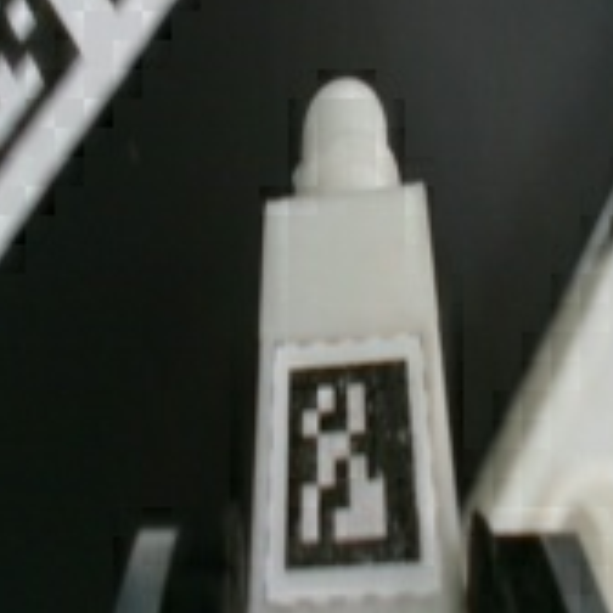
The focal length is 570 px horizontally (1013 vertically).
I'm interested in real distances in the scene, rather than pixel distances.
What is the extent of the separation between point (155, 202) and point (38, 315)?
3.8 centimetres

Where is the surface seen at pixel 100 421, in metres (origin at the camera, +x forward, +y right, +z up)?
(0.169, -0.059, -0.019)

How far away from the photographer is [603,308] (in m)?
0.143

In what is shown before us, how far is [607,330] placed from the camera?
0.468 ft

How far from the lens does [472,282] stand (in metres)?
0.174

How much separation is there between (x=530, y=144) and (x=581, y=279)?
0.093 ft

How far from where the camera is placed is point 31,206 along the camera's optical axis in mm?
178

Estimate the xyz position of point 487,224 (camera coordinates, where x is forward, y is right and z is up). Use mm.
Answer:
(176, 56, 14)

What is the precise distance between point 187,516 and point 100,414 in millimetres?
31

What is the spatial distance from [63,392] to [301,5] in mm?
99

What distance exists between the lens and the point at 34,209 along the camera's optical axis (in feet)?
0.583

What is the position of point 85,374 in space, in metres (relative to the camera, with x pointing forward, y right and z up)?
(0.171, -0.064, -0.011)

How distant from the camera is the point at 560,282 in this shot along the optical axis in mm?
174

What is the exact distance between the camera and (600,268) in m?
0.154

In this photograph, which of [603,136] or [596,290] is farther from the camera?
[603,136]

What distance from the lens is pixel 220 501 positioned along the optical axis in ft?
0.542

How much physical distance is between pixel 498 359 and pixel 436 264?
2.4cm

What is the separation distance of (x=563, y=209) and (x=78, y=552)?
15.4cm

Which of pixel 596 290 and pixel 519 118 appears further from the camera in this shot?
pixel 519 118

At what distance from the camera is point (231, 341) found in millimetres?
172
